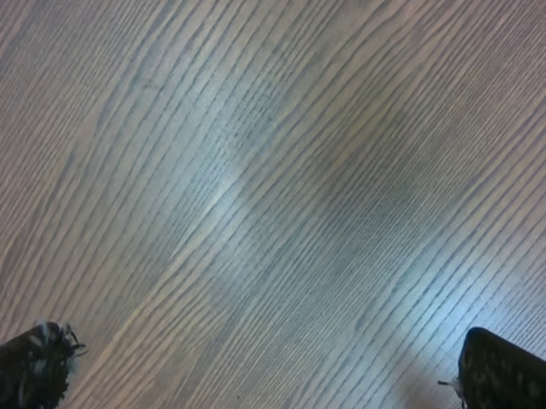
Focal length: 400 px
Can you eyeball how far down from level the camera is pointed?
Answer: 80°
